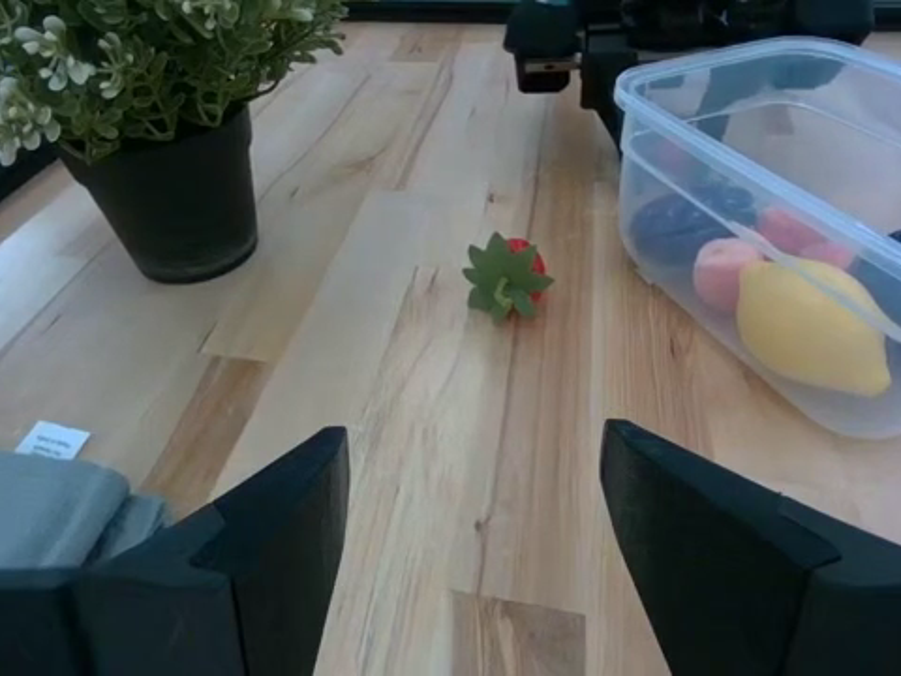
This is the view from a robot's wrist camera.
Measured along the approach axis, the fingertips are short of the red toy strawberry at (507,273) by 0.161 m.
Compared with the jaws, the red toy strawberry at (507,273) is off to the right.
